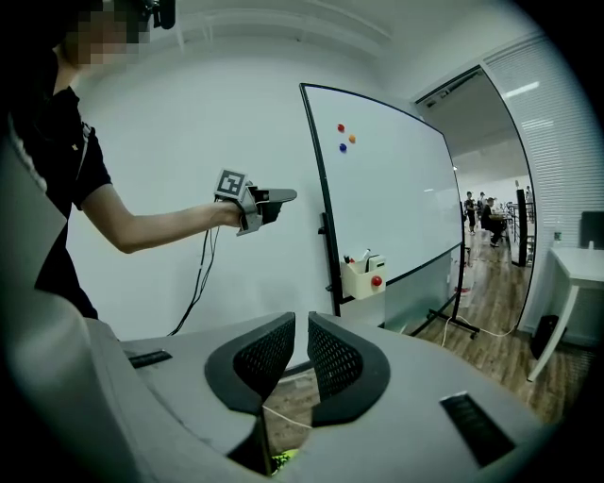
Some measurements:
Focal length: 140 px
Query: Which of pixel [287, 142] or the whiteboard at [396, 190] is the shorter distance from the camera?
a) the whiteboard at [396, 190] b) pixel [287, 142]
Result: a) the whiteboard at [396, 190]
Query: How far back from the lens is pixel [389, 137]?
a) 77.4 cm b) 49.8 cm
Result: b) 49.8 cm
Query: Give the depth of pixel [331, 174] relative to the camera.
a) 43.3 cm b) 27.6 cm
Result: a) 43.3 cm
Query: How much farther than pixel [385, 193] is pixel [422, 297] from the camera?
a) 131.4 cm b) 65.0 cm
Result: b) 65.0 cm
